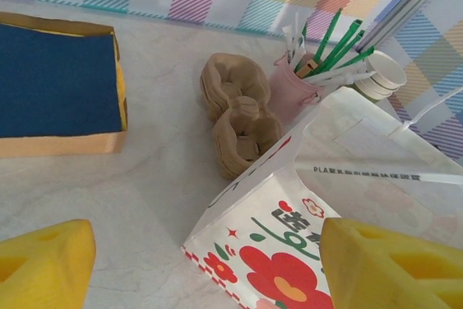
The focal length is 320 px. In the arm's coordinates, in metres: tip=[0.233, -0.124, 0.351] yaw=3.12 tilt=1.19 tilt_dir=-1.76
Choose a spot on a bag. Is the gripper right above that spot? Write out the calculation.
Bag: at (291, 228)
Where the gripper would land: below the picture
Gap right in the picture ≈ 0.126 m
Gap up in the picture ≈ 0.064 m
Picture right, in the arm's axes = (cos(yaw), sin(yaw)) = (cos(3.12), sin(3.12)) = (-1.000, 0.022)
Picture up, in the arm's axes = (-sin(yaw), cos(yaw)) = (-0.022, -1.000)
Move = gap right × picture right + gap up × picture up = 0.126 × (-1.000, 0.022) + 0.064 × (-0.022, -1.000) = (-0.127, -0.061) m
New position = tip + move = (0.233, -0.124) + (-0.127, -0.061) = (0.106, -0.185) m
Length of the move = √((-0.127)² + (-0.061)²) = 0.141 m
Lined up (within 0.02 m)? 0.141 ≥ 0.02, so no
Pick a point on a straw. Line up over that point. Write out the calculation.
Straw: at (365, 173)
Where the gripper would land: below the picture
Gap right in the picture ≈ 0.231 m
Gap up in the picture ≈ 0.135 m
Picture right, in the arm's axes = (cos(yaw), sin(yaw)) = (cos(3.12), sin(3.12)) = (-1.000, 0.022)
Picture up, in the arm's axes = (-sin(yaw), cos(yaw)) = (-0.022, -1.000)
Move = gap right × picture right + gap up × picture up = 0.231 × (-1.000, 0.022) + 0.135 × (-0.022, -1.000) = (-0.234, -0.130) m
New position = tip + move = (0.233, -0.124) + (-0.234, -0.130) = (-0.001, -0.254) m
Length of the move = √((-0.234)² + (-0.130)²) = 0.268 m
Lined up to begin with (within 0.02 m)? 0.268 ≥ 0.02, so no
